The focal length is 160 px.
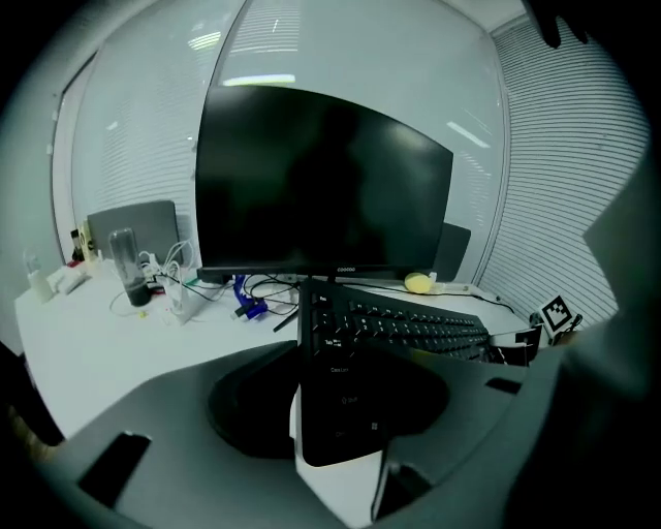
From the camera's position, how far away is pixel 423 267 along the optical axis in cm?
42.5

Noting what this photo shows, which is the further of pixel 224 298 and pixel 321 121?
pixel 224 298

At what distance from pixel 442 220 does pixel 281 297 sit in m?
0.494

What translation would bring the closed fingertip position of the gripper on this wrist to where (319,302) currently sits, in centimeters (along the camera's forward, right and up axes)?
(-0.5, -1.4, 2.8)

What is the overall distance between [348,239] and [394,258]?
0.141 metres

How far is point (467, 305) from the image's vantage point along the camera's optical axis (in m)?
0.453

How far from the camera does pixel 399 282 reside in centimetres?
54.2

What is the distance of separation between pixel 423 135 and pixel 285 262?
17.78 inches

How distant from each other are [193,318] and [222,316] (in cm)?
7.0

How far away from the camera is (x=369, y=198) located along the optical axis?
30.8 centimetres

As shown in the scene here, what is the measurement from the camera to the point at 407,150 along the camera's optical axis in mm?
289

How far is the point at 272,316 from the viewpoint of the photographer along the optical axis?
33.1 centimetres

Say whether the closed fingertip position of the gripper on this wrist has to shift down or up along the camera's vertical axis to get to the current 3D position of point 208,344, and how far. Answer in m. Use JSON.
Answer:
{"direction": "down", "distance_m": 0.099}

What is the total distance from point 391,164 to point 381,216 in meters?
0.118

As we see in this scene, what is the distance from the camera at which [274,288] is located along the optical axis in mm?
383

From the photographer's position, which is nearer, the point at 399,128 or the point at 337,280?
the point at 399,128

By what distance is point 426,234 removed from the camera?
0.385 meters

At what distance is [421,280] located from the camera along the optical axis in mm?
474

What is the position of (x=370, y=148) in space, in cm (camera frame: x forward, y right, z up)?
(26.9, 8.6, 23.7)

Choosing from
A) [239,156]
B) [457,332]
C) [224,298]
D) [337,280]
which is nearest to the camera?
[457,332]

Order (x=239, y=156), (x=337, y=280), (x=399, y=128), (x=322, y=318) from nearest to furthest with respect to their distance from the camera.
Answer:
(x=322, y=318), (x=239, y=156), (x=399, y=128), (x=337, y=280)

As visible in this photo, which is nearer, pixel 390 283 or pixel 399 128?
pixel 399 128

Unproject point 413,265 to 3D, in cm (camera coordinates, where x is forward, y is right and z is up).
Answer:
(40.9, 24.2, -0.1)

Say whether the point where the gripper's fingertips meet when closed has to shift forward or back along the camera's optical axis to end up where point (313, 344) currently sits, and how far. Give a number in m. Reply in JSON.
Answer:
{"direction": "back", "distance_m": 0.020}

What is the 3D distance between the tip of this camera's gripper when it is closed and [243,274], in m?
0.256

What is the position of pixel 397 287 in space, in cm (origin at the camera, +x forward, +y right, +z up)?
(51.1, 23.9, -8.1)

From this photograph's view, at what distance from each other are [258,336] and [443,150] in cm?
64.3
